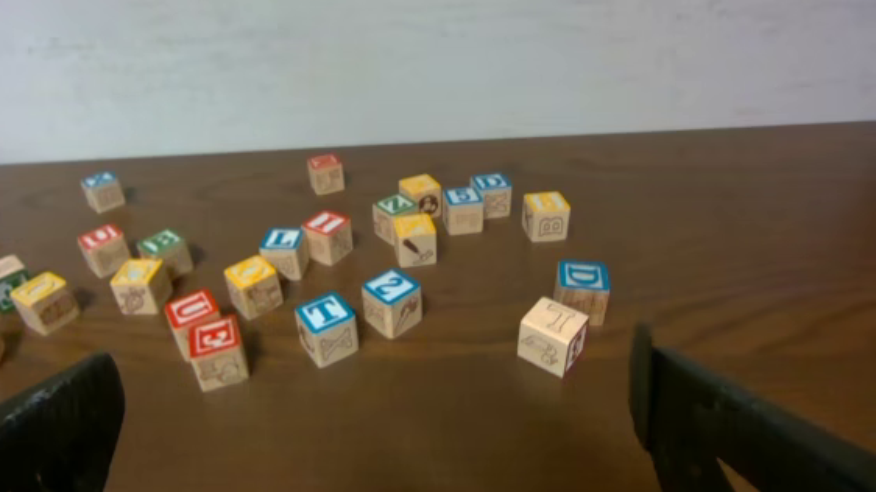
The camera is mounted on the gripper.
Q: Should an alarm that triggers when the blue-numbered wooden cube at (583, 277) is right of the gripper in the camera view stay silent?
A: No
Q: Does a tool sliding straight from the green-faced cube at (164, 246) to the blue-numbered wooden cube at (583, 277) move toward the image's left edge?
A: No
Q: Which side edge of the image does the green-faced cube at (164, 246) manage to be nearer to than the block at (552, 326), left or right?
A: Left
